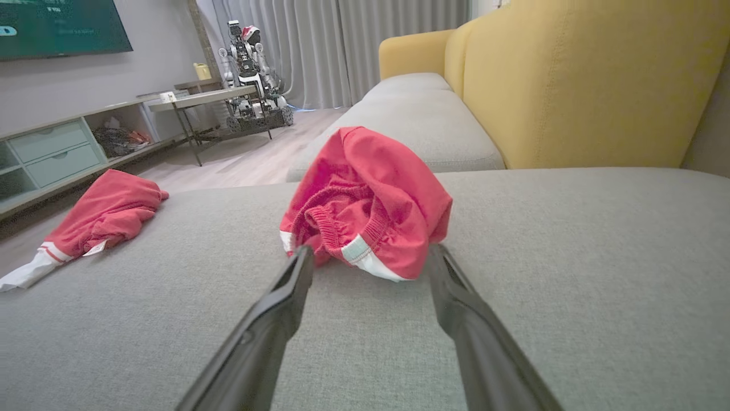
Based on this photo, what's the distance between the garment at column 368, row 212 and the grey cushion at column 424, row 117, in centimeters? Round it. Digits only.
73
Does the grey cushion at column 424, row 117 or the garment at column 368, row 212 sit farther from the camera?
grey cushion
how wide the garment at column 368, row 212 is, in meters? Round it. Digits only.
0.11
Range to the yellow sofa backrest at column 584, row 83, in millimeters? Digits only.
490
